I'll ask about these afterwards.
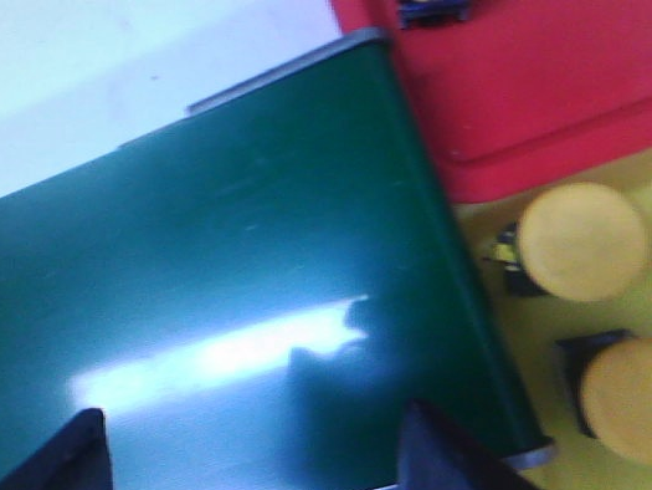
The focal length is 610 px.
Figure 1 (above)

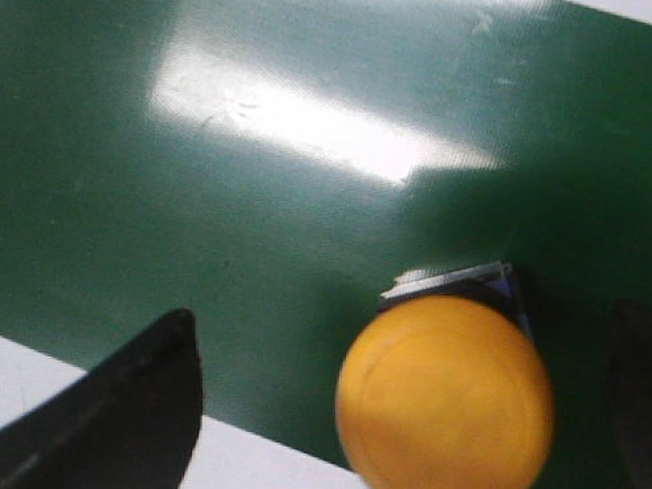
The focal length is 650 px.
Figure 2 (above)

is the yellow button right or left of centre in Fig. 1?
right
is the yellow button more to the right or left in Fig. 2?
right
